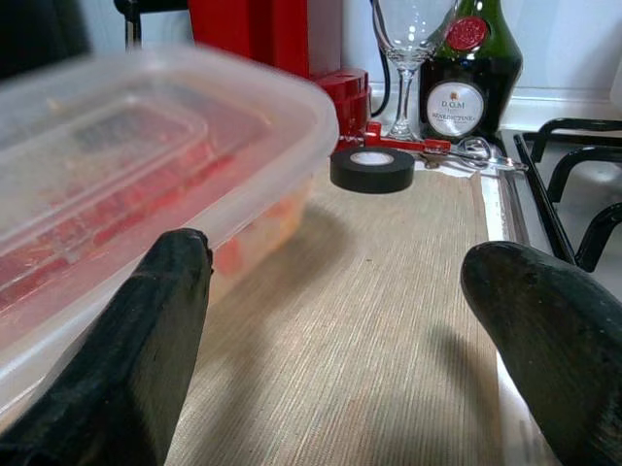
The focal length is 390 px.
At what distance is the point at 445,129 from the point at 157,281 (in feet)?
1.263

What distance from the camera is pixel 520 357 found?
0.081 m

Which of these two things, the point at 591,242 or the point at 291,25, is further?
the point at 291,25

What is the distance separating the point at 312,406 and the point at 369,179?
0.635 feet

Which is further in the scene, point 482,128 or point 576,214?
point 482,128

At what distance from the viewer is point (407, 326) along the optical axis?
16.6 centimetres

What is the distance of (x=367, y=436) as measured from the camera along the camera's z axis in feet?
0.401

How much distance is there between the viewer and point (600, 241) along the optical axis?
0.609 feet

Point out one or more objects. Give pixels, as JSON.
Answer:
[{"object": "container", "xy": [116, 146]}]

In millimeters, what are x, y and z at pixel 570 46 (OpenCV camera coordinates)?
(283, -200, 429)

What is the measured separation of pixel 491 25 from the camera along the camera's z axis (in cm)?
36.7

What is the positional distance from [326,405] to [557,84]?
473 millimetres

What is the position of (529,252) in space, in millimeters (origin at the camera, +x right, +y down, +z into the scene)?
(45, 5, 82)

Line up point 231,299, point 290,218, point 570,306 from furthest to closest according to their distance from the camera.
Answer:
point 290,218 > point 231,299 > point 570,306

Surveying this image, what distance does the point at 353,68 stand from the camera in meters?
0.489

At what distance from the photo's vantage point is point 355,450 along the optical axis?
0.118 m

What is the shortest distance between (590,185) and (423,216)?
127 millimetres

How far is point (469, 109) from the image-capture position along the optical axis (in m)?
0.383
